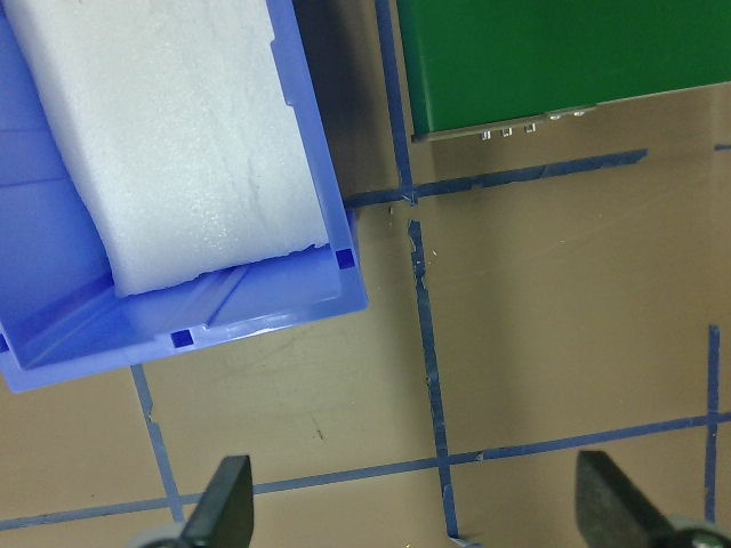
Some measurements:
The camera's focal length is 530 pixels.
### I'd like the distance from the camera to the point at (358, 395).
I'd estimate 443 mm.

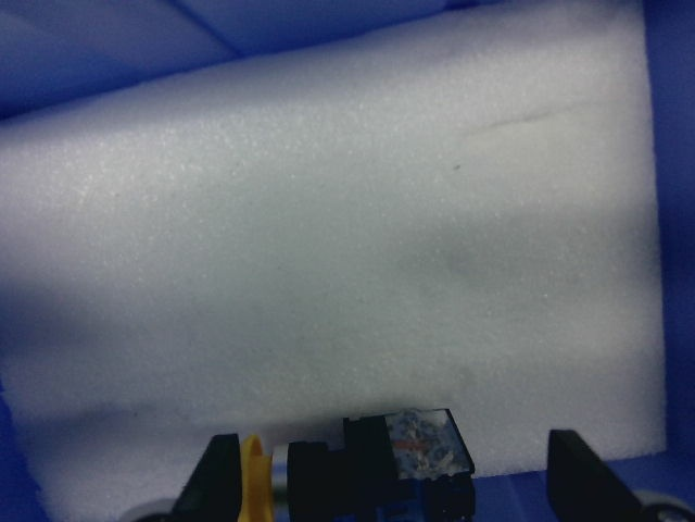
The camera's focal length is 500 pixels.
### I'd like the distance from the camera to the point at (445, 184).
I'd estimate 173 mm.

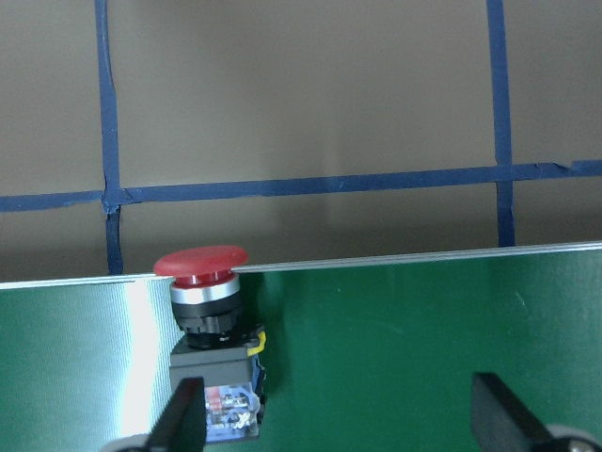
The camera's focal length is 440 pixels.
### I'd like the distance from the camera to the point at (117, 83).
I'd estimate 274 mm.

